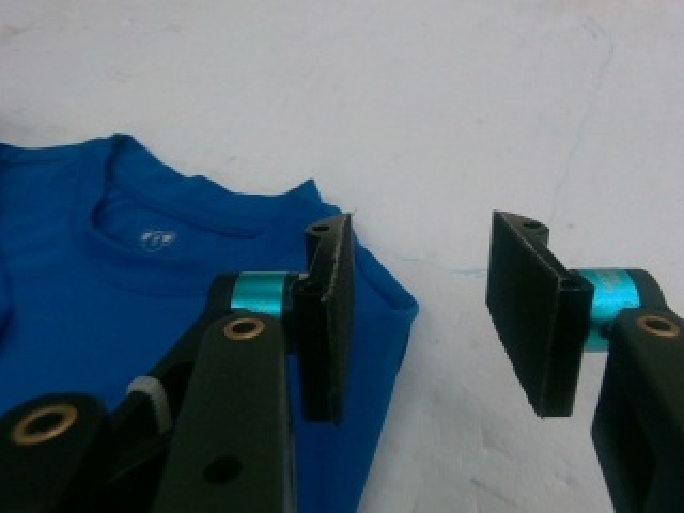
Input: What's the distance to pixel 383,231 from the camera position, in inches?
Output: Depth: 7.5 inches.
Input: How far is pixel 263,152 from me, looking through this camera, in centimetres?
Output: Maybe 23.3 centimetres.
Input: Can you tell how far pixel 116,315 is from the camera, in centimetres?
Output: Estimated at 19.2 centimetres.
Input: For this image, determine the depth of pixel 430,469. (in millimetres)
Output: Approximately 137 millimetres.
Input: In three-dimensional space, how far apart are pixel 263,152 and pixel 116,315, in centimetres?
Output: ~10.0 centimetres
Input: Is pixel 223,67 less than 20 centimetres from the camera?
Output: nope
